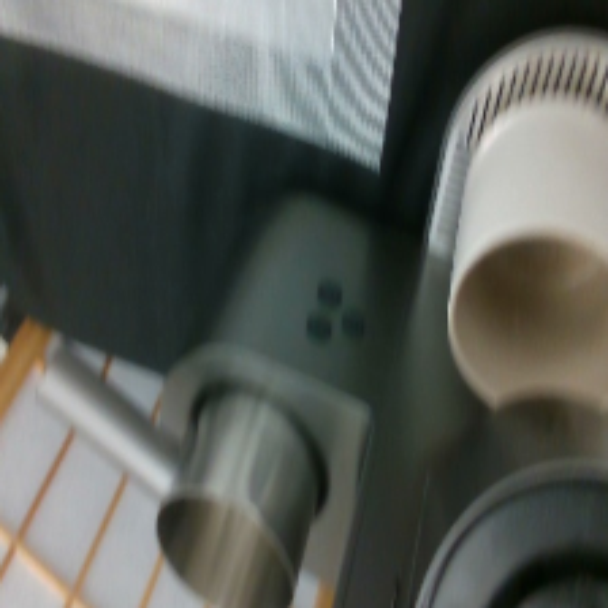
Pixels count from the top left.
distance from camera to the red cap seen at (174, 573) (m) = Not in this picture
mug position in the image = (530, 245)
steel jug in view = True
